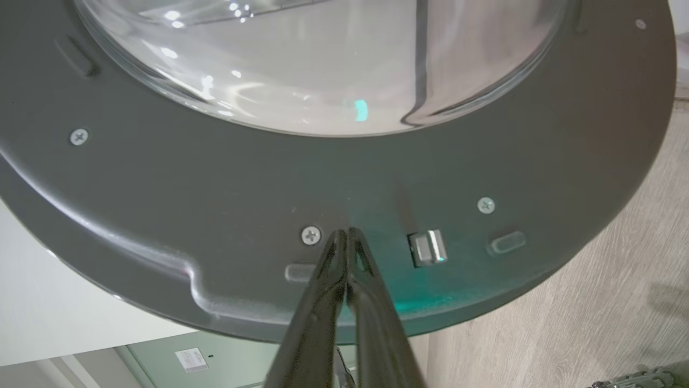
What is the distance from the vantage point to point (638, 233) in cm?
38.4

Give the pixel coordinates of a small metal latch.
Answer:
[427, 248]
